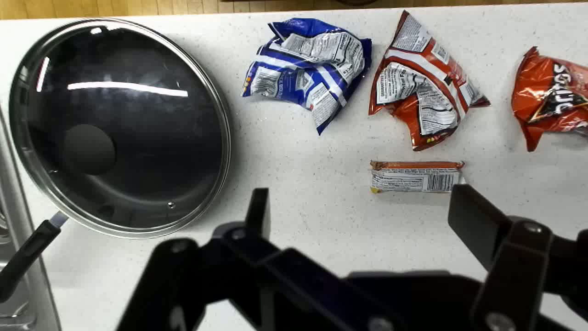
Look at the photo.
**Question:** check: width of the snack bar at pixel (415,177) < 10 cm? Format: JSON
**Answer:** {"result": true}

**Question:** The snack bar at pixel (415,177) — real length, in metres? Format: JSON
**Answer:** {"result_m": 0.118}

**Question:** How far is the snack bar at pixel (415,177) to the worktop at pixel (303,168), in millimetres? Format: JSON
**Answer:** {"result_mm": 152}

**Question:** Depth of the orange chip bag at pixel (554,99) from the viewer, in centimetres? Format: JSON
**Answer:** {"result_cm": 38.7}

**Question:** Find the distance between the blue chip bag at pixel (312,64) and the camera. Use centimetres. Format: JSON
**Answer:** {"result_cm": 39.5}

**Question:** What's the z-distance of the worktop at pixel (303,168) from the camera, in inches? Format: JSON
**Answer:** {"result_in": 18.8}

